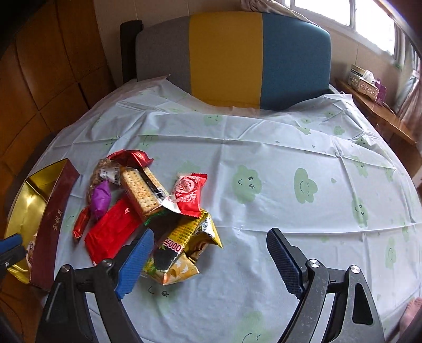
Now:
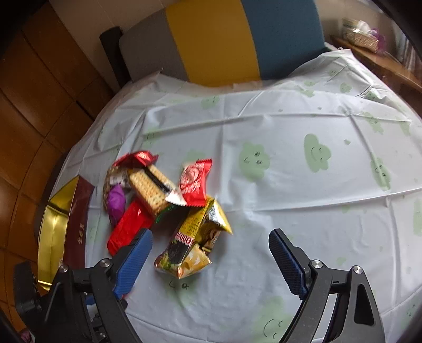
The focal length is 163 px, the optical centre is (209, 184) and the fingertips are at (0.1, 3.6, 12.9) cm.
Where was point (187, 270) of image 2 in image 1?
[173, 277]
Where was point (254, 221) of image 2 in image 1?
[240, 239]
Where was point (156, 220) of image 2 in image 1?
[144, 223]
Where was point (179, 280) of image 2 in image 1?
[161, 287]
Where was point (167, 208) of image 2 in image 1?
[157, 212]
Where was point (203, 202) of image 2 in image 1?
[198, 213]
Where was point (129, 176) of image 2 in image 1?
[121, 173]
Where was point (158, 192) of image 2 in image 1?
[150, 195]
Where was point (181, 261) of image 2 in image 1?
[168, 268]
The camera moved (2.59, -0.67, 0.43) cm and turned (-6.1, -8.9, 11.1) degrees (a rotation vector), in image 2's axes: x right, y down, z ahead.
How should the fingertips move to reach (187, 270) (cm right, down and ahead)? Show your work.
Same point in image 1: (173, 277)
Lens distortion: noticeable, but triangulation still works here
Without the rotation = (173, 277) rotated by (6.1, 8.9, -11.1) degrees = (216, 257)
Parallax in x = 216 - 187 = 29 px
Pixels from centre = 216 - 209 = 7 px
Depth = (focal length * move right - pixels from centre * move ahead) / parallax = (163 * 2.59 - 7 * 0.43) / 29 = (422.17 - 3.01) / 29 = 419.16 / 29 = 14.5 cm
Right of the camera: about -2.2 cm
Down from the camera: about 8.6 cm
Offset = (right, down, depth) - fingertips = (-2.2, 8.6, 14.5) - (0.1, 3.6, 12.9) = (-2.3, 5.0, 1.6) cm
Between the fingers? no
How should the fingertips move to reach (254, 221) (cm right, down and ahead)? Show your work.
Same point in image 1: (240, 239)
Lens distortion: small
Without the rotation = (240, 239) rotated by (6.1, 8.9, -11.1) degrees = (275, 213)
Parallax in x = 275 - 254 = 21 px
Pixels from centre = 275 - 209 = 66 px
Depth = (focal length * move right - pixels from centre * move ahead) / parallax = (163 * 2.59 - 66 * 0.43) / 21 = (422.17 - 28.38) / 21 = 393.79 / 21 = 18.8 cm
Right of the camera: about 5.4 cm
Down from the camera: about 4.5 cm
Offset = (right, down, depth) - fingertips = (5.4, 4.5, 18.8) - (0.1, 3.6, 12.9) = (5.3, 0.9, 5.9) cm
Between the fingers? no
